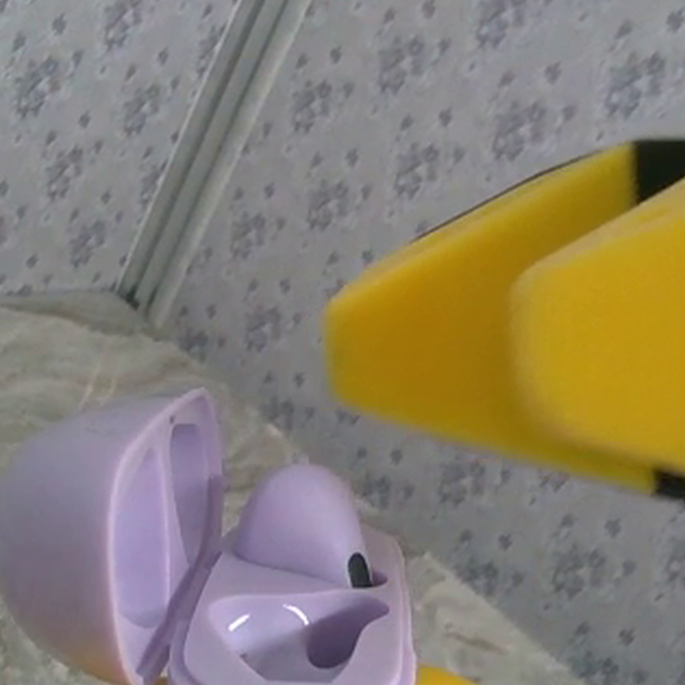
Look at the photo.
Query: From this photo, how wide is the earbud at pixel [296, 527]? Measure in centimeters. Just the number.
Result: 1.1
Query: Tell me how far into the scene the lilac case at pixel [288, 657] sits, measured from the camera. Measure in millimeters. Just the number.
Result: 70
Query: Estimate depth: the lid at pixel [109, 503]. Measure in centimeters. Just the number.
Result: 6.3
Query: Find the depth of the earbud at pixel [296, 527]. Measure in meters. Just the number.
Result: 0.075
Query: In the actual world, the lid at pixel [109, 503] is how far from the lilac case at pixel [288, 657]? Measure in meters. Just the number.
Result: 0.020
